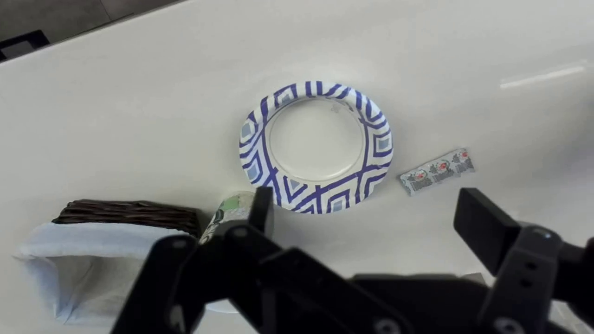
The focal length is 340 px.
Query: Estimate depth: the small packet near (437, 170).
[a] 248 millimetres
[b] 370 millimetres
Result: [b] 370 millimetres
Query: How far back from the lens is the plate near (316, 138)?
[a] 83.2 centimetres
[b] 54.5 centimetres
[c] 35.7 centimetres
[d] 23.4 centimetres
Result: [c] 35.7 centimetres
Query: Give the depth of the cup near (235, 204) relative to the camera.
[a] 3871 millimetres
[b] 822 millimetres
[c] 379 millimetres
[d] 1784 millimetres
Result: [c] 379 millimetres
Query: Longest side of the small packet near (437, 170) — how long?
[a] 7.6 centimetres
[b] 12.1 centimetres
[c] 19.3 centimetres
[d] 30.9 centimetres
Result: [a] 7.6 centimetres
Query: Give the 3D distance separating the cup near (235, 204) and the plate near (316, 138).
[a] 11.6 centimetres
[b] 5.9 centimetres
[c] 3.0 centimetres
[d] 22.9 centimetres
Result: [a] 11.6 centimetres
